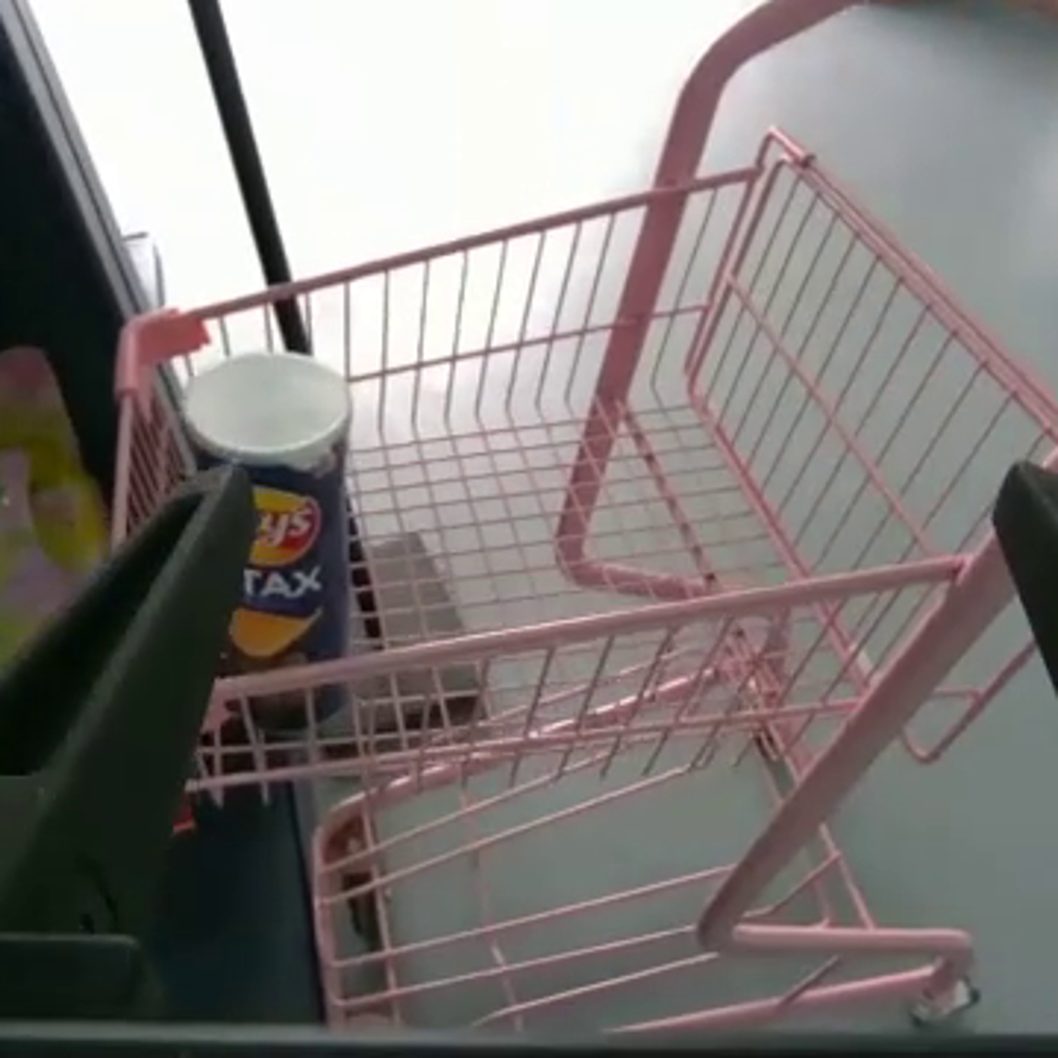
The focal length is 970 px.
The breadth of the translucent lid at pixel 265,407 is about 7 centimetres.
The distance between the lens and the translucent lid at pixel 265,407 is 40 centimetres.
